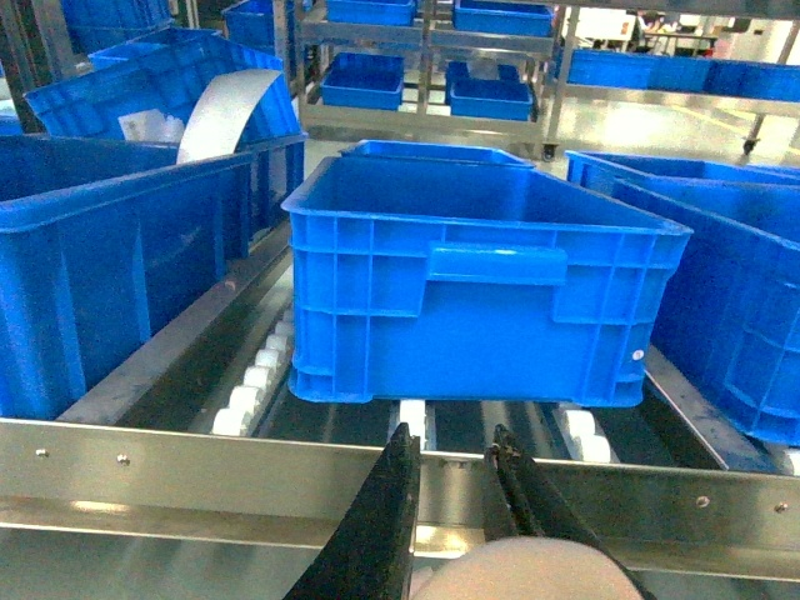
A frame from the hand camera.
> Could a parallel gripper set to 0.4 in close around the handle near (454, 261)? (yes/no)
No.
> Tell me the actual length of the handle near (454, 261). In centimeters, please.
10.2 cm.
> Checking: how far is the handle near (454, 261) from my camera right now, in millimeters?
358 mm.
